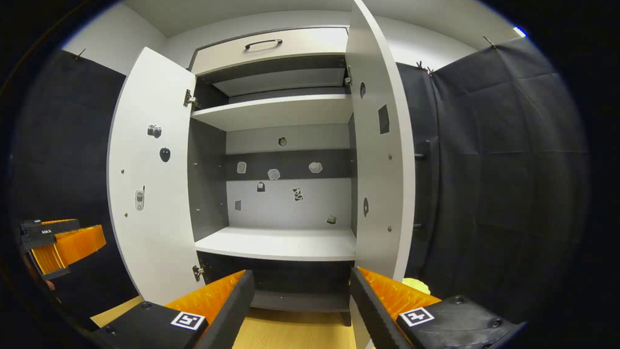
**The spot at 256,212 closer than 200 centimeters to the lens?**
Yes.

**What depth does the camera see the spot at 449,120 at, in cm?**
89.5 centimeters or so.

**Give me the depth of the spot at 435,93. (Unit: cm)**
That's 98.2 centimeters.

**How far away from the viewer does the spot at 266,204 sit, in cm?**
Roughly 74.2 centimeters from the viewpoint.

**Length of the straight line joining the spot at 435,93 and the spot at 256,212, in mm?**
I get 1317 millimeters.

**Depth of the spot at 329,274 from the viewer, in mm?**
The camera is 679 millimeters from the spot at 329,274.

